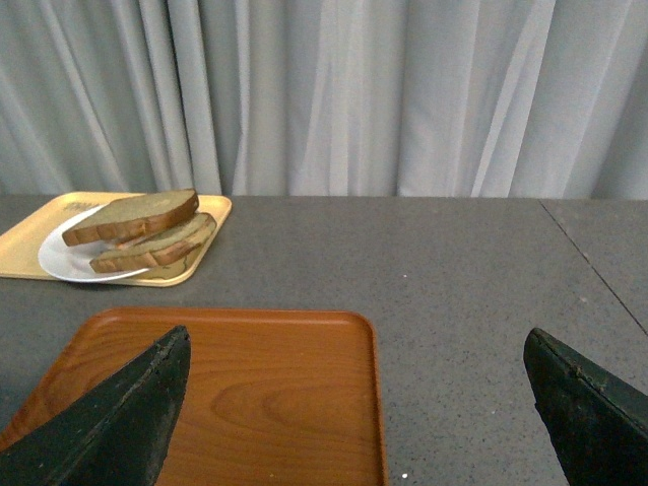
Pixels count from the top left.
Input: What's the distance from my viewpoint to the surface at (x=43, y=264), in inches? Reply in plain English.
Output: The range from the camera to the surface at (x=43, y=264) is 20.1in.
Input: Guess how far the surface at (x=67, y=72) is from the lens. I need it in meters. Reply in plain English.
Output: From where the picture was taken, the surface at (x=67, y=72) is about 0.591m away.
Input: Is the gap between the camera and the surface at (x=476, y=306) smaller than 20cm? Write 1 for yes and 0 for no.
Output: 0
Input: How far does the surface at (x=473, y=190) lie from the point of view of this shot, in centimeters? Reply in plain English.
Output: From the lens, the surface at (x=473, y=190) is about 66.1cm away.
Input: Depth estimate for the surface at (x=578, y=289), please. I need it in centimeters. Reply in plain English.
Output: From the lens, the surface at (x=578, y=289) is about 47.6cm away.
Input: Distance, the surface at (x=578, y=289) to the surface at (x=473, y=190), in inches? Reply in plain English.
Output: The straight-line distance between the surface at (x=578, y=289) and the surface at (x=473, y=190) is 9.5in.
